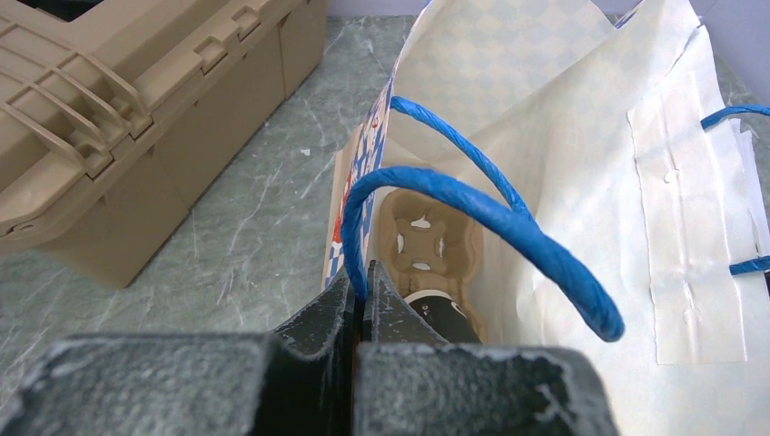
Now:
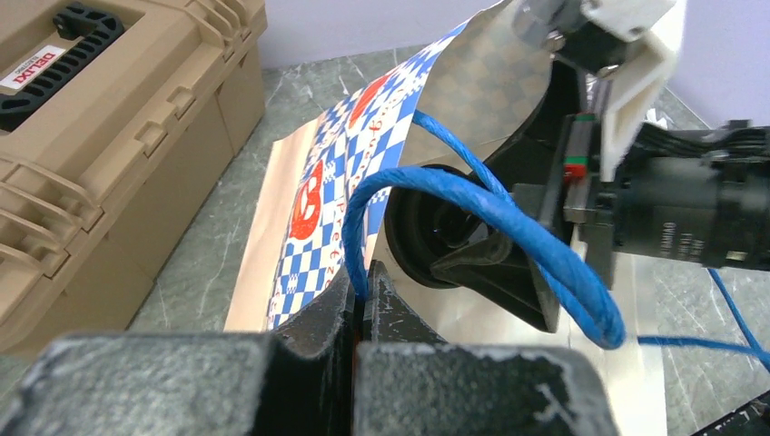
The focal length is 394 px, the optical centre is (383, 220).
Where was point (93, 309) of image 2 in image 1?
[127, 224]
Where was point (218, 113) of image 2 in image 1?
[278, 47]
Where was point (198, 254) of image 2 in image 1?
[236, 191]
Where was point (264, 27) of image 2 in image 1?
out of view
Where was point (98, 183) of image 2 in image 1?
[152, 90]
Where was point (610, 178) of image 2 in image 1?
out of view
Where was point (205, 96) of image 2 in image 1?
[270, 23]
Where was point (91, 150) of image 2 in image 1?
[149, 54]
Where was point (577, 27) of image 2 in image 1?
moved
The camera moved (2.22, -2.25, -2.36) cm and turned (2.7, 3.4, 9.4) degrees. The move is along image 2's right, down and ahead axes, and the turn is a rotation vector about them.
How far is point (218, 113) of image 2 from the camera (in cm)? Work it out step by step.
In image 1: (278, 47)
Lens distortion: small
Corrected for the turn = (278, 47) rotated by (-2.7, -3.4, -9.4) degrees = (229, 87)
Disparity in y = 87 - 113 = -26 px
Pixels from centre = 87 - 220 = -133 px
Depth = (focal length · move down - pixels from centre · move ahead) / disparity = (394 · (-2.25) - (-133) · (-2.36)) / (-26) = (-886.5 - 313.88) / (-26) = -1200.38 / (-26) = 46.2 cm
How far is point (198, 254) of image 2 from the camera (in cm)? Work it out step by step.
In image 1: (236, 191)
Lens distortion: small
Corrected for the turn = (236, 191) rotated by (-2.7, -3.4, -9.4) degrees = (208, 236)
Disparity in y = 236 - 254 = -18 px
Pixels from centre = 236 - 220 = 16 px
Depth = (focal length · move down - pixels from centre · move ahead) / disparity = (394 · (-2.25) - 16 · (-2.36)) / (-18) = (-886.5 - (-37.76)) / (-18) = -848.74 / (-18) = 47.2 cm
